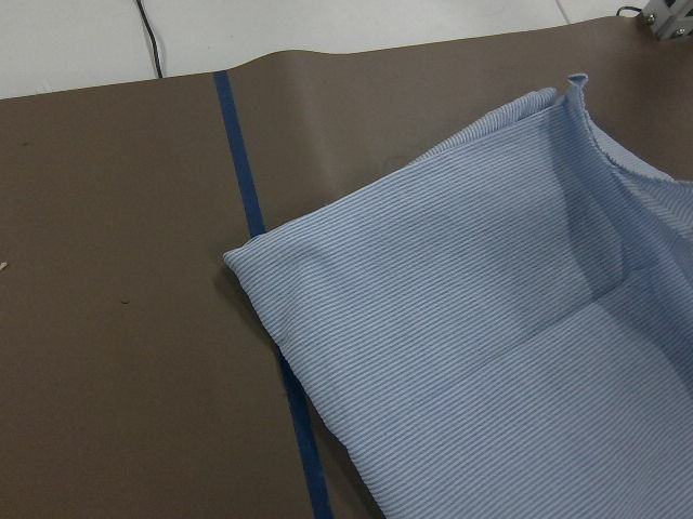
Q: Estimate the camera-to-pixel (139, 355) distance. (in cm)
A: 29.2 cm
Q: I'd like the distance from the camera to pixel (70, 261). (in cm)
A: 30.7 cm
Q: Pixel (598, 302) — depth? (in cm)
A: 33.6 cm
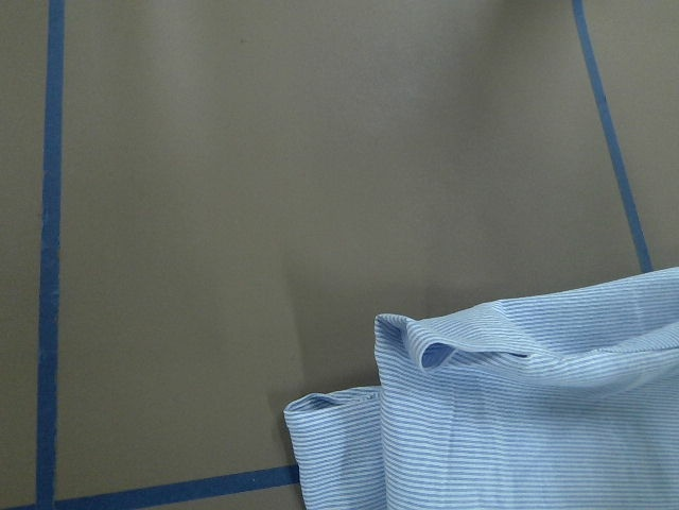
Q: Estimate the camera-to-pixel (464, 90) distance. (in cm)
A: 36.8 cm
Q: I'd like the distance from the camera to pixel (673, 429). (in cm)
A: 31.5 cm
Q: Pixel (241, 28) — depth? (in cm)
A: 34.6 cm
